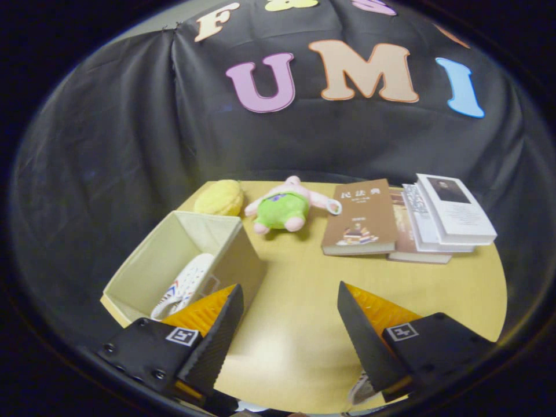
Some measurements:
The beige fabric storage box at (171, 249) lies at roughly 38.5 centimeters from the camera.
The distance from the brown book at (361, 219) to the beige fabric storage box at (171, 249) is 45.5 centimeters.
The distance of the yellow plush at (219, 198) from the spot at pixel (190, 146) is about 59.7 centimeters.
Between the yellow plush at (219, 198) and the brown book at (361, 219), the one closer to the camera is the brown book.
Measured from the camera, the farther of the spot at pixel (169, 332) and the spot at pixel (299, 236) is the spot at pixel (299, 236).
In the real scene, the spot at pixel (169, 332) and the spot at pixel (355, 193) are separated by 55.5 centimeters, point to point.
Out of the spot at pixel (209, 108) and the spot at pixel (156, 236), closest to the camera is the spot at pixel (156, 236).
